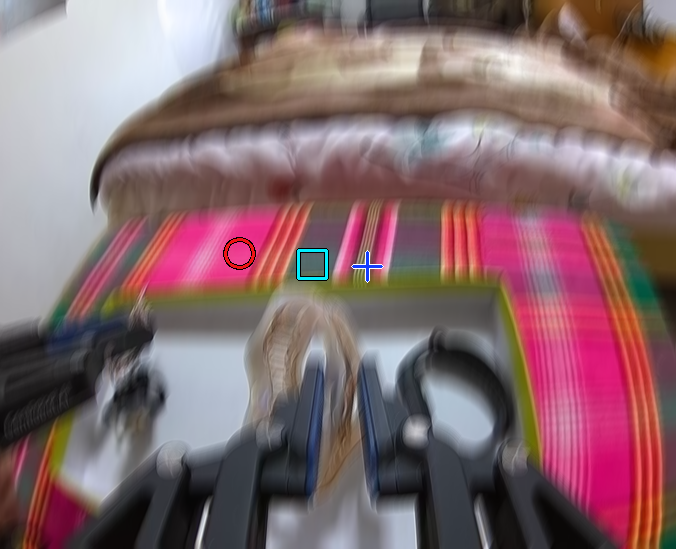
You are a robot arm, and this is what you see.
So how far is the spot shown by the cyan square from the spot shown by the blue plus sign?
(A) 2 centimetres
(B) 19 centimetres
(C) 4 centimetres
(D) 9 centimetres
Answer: (C) 4 centimetres
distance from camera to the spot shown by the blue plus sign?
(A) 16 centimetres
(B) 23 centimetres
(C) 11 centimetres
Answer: (B) 23 centimetres
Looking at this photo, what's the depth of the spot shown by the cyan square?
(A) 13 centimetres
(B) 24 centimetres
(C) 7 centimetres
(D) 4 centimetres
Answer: (B) 24 centimetres
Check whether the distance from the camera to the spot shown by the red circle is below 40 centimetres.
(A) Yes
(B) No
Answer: (A) Yes
